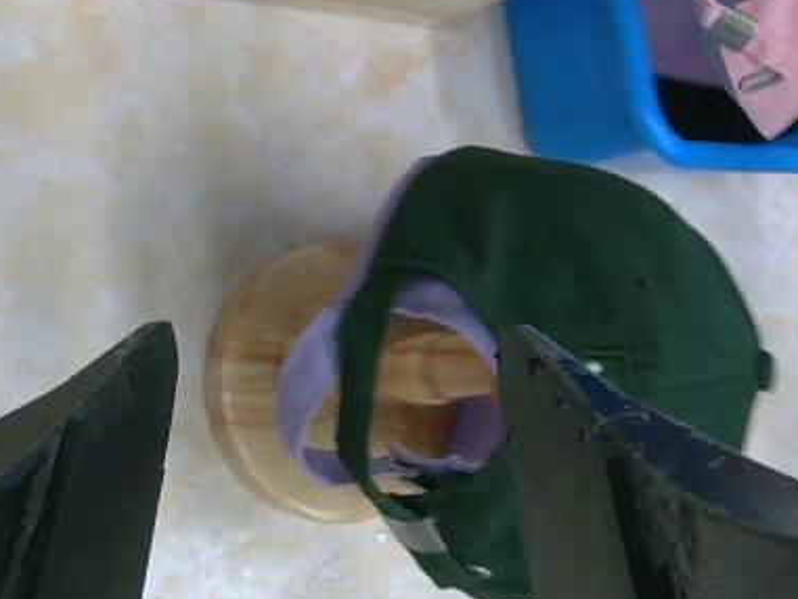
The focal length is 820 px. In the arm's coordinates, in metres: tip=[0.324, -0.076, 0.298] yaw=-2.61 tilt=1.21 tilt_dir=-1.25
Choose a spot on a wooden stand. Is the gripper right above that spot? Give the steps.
Wooden stand: pixel (432, 367)
Spot straight below the gripper: (54, 426)
Offset right in the picture ≈ 0.131 m
Offset up in the picture ≈ 0.023 m
Picture right, in the arm's axes = (cos(yaw), sin(yaw)) = (cos(-2.61), sin(-2.61)) = (-0.862, -0.507)
Picture up, in the arm's axes = (-sin(yaw), cos(yaw)) = (0.507, -0.862)
Move = offset right * picture right + offset up * picture up = 0.131 * (-0.862, -0.507) + 0.023 * (0.507, -0.862) = (-0.101, -0.086) m
Goal = tip + move = (0.324, -0.076) + (-0.101, -0.086) = (0.223, -0.162) m
Length of the move = sqrt((-0.101)^2 + (-0.086)^2) = 0.133 m
Lined up (within 0.02 m)? 0.133 >= 0.02, so no
